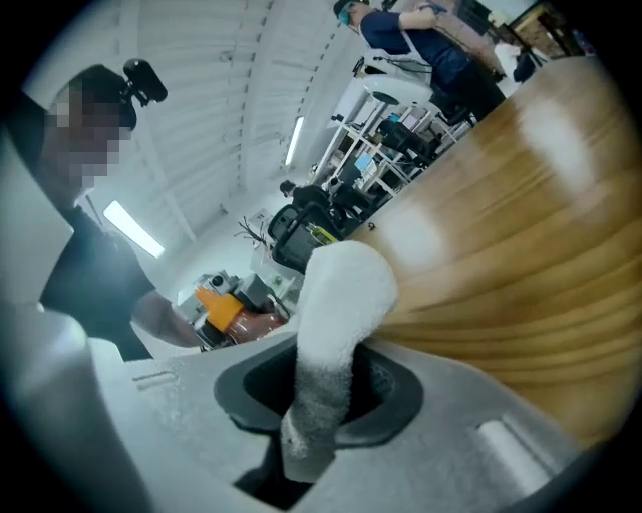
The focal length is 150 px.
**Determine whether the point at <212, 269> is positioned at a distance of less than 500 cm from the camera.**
yes

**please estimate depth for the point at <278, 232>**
104 cm or so.

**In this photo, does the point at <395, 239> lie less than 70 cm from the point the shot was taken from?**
yes

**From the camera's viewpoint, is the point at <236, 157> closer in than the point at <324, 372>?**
no

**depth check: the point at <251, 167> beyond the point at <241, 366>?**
yes

